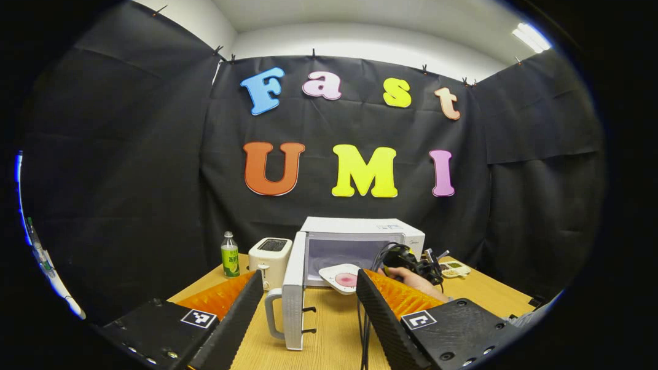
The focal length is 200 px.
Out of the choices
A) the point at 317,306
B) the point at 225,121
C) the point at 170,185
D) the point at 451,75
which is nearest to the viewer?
the point at 317,306

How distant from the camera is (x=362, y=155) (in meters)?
0.972

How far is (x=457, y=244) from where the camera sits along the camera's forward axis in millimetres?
922

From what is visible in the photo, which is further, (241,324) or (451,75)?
(451,75)

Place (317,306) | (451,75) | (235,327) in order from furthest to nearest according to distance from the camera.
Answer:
(451,75) → (317,306) → (235,327)

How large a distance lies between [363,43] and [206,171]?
4.523 ft

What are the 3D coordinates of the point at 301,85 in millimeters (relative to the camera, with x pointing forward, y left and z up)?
(976, 147, 640)

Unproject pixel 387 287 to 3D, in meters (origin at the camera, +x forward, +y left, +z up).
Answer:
(0.114, -0.042, -0.080)

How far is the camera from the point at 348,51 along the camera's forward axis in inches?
40.00

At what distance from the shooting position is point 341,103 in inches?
38.70

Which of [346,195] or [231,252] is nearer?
[231,252]

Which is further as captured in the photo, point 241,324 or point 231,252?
point 231,252

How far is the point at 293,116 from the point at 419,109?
0.725m

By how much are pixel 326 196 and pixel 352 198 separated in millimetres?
127

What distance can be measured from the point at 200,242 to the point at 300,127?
33.72 inches

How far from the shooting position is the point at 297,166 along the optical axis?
93.5 centimetres

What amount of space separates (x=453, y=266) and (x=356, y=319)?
0.541 metres

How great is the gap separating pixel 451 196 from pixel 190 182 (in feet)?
4.436

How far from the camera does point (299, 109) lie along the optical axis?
3.169 feet

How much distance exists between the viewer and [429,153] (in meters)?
0.952

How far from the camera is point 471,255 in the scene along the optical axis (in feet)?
3.018

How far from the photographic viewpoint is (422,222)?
929mm

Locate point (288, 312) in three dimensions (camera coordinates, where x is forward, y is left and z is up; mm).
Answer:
(236, 58, -221)
